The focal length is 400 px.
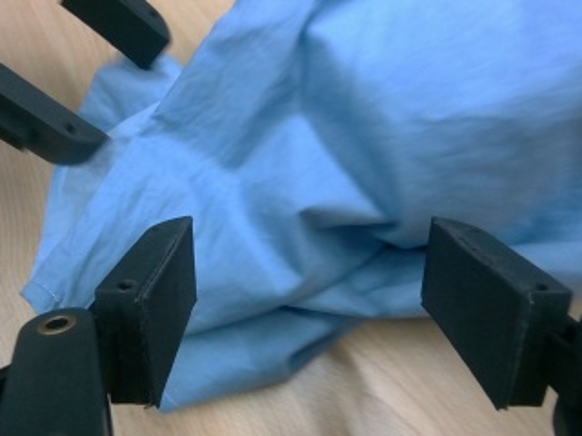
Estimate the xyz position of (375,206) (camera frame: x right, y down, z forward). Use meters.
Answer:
(0.025, -0.003, 0.117)

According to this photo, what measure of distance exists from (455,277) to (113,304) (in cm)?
6.6

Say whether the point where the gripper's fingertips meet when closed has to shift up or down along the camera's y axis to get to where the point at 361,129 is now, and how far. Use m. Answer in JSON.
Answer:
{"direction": "up", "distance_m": 0.032}

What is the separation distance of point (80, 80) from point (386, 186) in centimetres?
18.2

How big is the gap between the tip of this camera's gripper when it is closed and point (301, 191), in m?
0.014

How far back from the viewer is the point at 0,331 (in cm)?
13.8

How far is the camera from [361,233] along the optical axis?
12.1 centimetres

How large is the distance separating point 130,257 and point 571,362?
7.7 cm

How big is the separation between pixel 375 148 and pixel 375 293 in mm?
42

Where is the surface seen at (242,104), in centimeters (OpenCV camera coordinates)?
(-1.4, -3.4, 11.6)

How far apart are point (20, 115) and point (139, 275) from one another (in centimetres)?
8.3

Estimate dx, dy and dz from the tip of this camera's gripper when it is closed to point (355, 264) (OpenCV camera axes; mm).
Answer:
(14, 7, 2)

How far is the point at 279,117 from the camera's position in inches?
4.81

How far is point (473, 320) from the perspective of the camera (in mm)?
79

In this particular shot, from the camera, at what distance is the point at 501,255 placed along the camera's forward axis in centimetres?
7.7

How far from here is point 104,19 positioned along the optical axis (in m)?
0.151

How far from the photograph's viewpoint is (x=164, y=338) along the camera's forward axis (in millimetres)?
71

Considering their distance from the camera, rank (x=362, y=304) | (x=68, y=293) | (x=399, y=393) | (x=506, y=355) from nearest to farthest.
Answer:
(x=506, y=355) < (x=68, y=293) < (x=362, y=304) < (x=399, y=393)

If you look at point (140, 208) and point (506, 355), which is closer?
point (506, 355)

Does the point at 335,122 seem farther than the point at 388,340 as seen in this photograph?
No

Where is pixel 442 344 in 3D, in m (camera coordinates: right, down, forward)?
(0.057, 0.048, 0.151)

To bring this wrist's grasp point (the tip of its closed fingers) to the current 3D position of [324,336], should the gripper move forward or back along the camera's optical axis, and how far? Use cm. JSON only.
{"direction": "forward", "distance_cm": 3.1}

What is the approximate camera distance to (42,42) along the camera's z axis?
224 mm

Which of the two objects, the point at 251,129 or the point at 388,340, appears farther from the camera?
the point at 388,340

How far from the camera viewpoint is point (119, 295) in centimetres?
6.3

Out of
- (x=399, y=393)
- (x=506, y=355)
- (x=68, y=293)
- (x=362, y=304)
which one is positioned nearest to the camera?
(x=506, y=355)

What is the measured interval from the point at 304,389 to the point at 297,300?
0.156 ft
